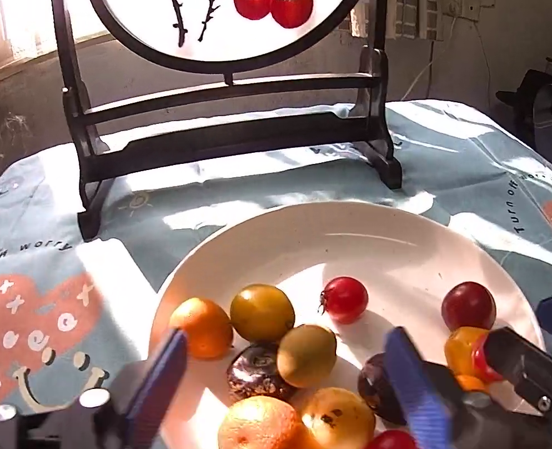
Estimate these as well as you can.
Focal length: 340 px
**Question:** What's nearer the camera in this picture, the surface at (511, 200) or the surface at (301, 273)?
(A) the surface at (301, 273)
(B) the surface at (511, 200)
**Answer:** A

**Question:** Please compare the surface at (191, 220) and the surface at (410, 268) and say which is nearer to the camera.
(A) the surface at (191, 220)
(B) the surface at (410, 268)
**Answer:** B

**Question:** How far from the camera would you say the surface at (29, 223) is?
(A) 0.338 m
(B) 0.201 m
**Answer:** A

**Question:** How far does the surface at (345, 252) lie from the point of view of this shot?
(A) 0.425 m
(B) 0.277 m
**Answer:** B

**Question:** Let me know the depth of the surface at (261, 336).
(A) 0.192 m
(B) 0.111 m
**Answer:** A

